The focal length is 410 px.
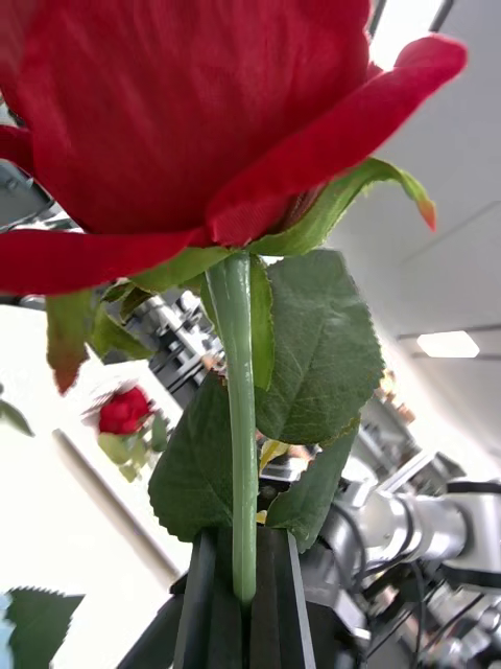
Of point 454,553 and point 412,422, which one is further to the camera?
point 412,422

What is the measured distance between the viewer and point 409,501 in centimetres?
47.1

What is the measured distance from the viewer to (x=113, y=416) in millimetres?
703

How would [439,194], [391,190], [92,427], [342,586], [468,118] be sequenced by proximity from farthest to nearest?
[391,190]
[439,194]
[468,118]
[92,427]
[342,586]

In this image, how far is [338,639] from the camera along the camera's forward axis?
223 mm

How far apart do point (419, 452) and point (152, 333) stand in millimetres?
3558

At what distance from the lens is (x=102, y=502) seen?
1.976ft

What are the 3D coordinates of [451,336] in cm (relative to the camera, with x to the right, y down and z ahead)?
(206.3, 1.3, 413.7)

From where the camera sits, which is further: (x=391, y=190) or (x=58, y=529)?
(x=391, y=190)

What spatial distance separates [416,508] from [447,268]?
11.411ft

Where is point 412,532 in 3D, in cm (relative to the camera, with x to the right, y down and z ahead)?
(17.9, 21.5, 44.2)

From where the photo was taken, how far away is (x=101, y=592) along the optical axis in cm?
47.6

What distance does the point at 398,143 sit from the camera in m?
3.038

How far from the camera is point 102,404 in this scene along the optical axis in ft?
2.483

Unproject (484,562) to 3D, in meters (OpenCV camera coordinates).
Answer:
(0.290, 0.280, 0.496)

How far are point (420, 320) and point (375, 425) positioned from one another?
4.633 ft

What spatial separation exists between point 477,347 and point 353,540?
414.2 cm

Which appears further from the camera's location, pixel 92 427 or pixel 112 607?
pixel 92 427

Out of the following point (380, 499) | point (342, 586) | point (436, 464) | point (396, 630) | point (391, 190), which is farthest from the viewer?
point (436, 464)

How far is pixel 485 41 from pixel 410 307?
110.54 inches

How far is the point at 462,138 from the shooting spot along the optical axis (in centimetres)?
250.6

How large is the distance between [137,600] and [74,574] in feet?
0.343

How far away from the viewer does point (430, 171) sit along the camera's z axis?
2.936 meters
